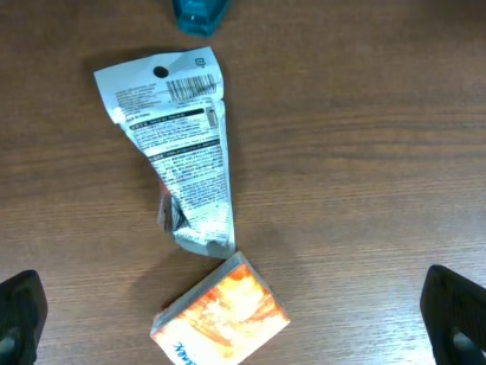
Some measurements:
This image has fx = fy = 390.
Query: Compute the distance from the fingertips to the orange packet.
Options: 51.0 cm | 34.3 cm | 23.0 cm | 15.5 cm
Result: 15.5 cm
